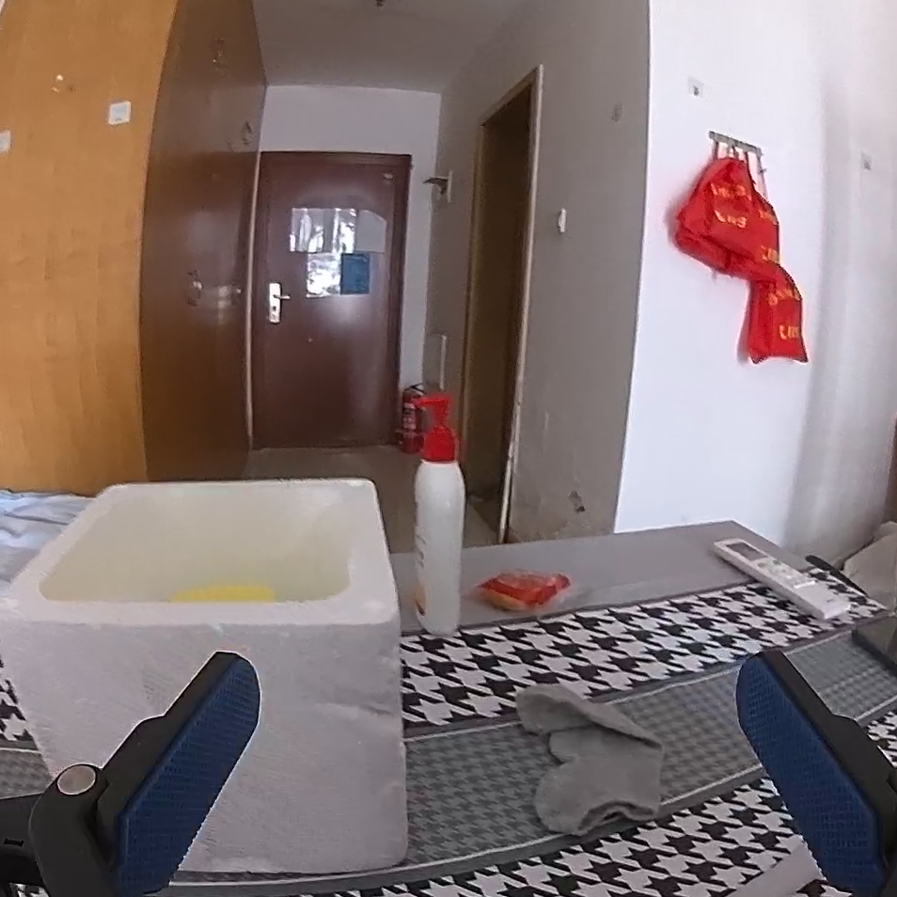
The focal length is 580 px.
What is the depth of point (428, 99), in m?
3.364
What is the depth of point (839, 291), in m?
1.659
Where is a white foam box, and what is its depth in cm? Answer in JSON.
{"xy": [92, 632], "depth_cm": 17.4}
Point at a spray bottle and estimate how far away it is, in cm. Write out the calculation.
Location: (436, 488)
Edge pixels: (440, 394), (440, 635)
Size in pixels = 635 − 394 = 241 px
True size ≈ 20.1 cm
Depth = focal length × true size / size in pixels = 580 × 20.1 / 241 = 48.4 cm
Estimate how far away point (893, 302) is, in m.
1.764
